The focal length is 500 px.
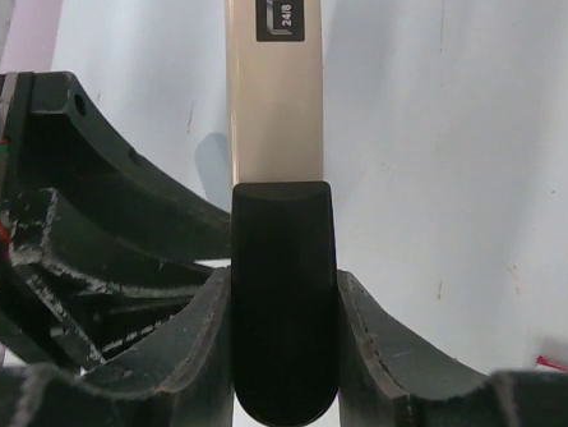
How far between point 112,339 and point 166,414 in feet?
0.433

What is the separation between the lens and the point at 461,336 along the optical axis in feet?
0.835

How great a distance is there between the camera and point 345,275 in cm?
13.6

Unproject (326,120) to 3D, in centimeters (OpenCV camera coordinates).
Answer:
(2.7, -5.9, 32.2)

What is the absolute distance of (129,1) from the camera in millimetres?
479

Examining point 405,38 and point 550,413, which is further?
point 405,38

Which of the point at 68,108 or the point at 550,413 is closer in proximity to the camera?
the point at 550,413

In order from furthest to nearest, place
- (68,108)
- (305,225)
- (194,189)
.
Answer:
(194,189) → (68,108) → (305,225)

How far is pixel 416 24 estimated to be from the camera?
0.289 meters

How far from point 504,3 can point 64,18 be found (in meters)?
0.468

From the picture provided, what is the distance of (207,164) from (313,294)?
21.9 centimetres

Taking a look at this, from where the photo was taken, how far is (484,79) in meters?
0.261

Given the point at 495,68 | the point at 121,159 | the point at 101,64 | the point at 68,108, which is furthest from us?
the point at 101,64

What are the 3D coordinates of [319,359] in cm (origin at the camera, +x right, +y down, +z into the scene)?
(0.9, 3.6, 12.3)

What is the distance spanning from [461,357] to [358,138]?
13.9 cm

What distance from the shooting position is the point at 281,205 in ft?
0.410

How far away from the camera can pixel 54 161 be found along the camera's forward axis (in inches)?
6.93

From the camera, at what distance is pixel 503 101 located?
25.3 centimetres

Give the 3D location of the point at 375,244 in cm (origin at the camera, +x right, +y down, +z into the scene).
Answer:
(5.4, 1.8, 29.1)

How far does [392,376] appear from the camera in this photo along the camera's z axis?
0.074 meters

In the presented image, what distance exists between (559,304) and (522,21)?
0.142 m

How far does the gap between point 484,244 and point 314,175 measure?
0.155 metres

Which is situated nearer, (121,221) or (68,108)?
(68,108)
